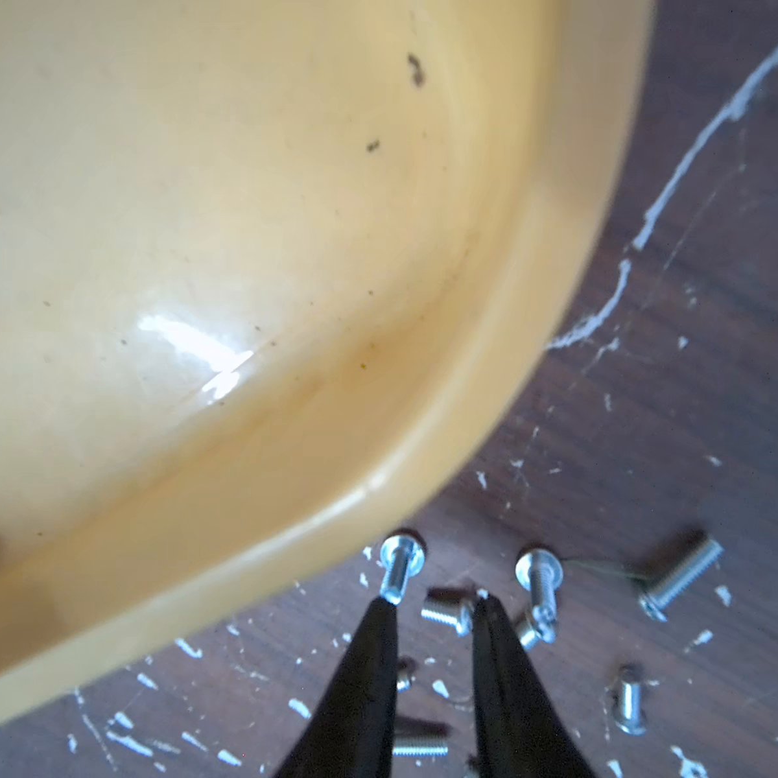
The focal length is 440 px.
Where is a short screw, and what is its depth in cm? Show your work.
Location: (537, 568)
Edges: (531, 549), (556, 625)
Span in pixels = sqrt((556 - 531)**2 + (625 - 549)**2) = 80 px
Physical span ~ 2.0 cm
Depth = focal length * physical span / span in pixels = 440 * 2.0 / 80 = 11.0 cm
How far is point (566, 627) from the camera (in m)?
0.12
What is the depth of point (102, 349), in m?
0.11
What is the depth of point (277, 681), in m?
0.14
